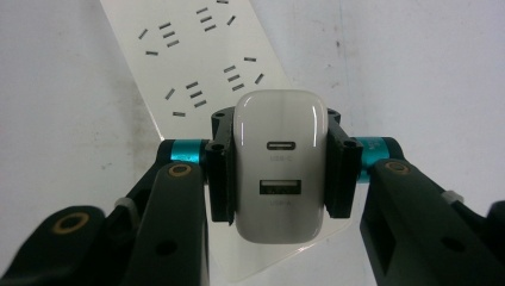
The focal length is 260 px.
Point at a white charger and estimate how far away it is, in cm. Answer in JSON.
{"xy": [279, 116], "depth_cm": 9.2}
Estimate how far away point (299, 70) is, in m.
0.194
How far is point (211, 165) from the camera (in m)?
0.082
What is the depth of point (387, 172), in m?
0.073
